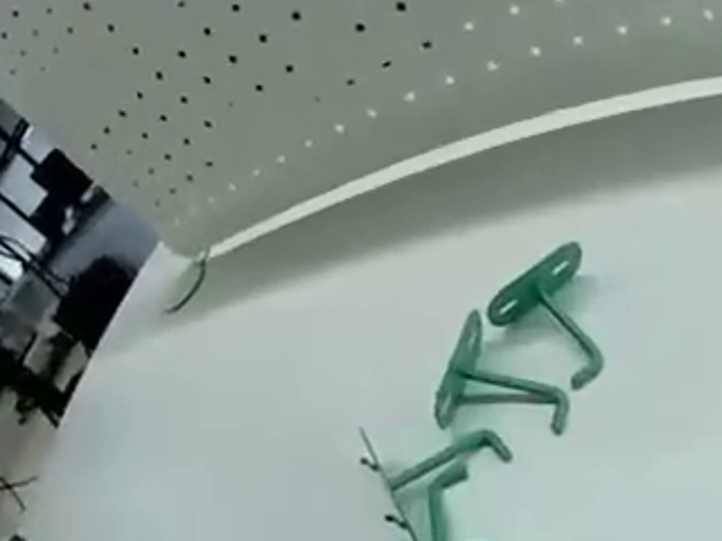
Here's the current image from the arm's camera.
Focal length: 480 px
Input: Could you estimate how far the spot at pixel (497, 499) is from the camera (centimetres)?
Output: Approx. 13 cm.
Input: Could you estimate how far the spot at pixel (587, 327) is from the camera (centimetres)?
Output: Approx. 16 cm.
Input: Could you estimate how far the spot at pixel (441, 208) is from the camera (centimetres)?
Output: Approx. 26 cm.
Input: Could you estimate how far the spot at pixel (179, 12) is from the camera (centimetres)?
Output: Approx. 25 cm.
